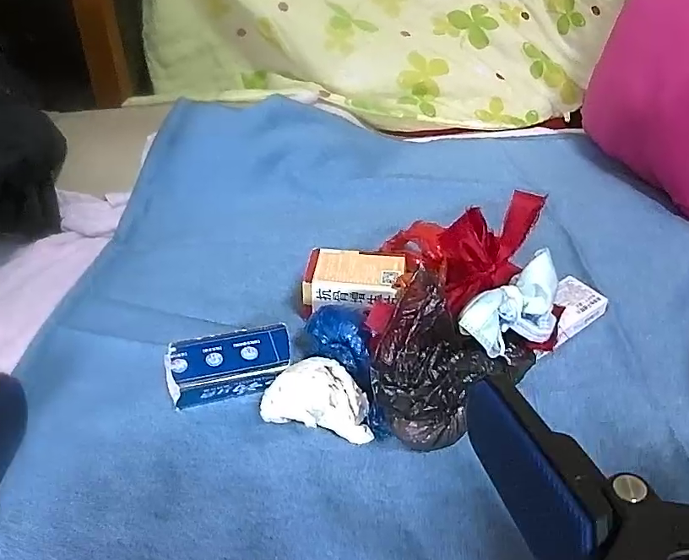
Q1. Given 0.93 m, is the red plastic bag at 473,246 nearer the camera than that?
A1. yes

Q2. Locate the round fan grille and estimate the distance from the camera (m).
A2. no round fan grille in view

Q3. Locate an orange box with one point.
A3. 350,280

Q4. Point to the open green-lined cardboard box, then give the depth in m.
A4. no open green-lined cardboard box visible

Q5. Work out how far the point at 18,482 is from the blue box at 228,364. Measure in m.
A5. 0.182

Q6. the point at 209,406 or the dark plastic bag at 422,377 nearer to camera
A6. dark plastic bag at 422,377

